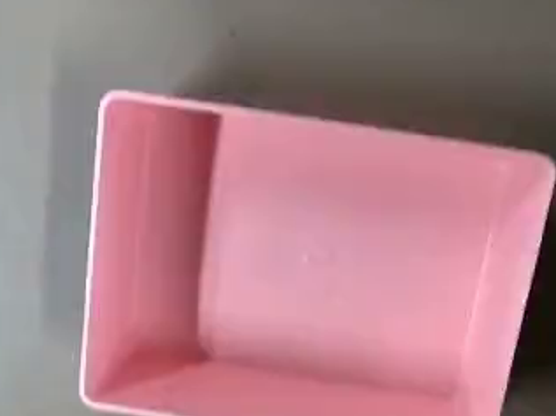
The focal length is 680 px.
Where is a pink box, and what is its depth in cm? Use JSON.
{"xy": [309, 279], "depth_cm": 59.3}
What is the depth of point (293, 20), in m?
0.547
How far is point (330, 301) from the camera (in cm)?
59.7
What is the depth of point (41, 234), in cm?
60.3
